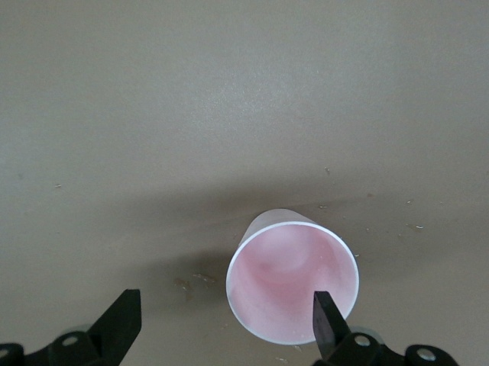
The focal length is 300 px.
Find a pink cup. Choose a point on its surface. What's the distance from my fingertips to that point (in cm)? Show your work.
Where the fingertips would meet: pixel (228, 298), depth ≈ 16.4 cm
Pink cup: pixel (287, 258), depth ≈ 24.6 cm
Ahead = object depth - fingertip depth = 24.6 - 16.4 = 8.2 cm
Right of the fingertips ≈ 4.4 cm
Down from the fingertips ≈ -0.2 cm
Straight-line distance = sqrt(ahead^2 + right^2 + down^2) = sqrt(8.2^2 + 4.4^2 + (-0.2)^2) = 9.3 cm
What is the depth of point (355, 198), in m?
0.25
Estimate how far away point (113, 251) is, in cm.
25.0
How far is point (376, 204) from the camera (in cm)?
24.8
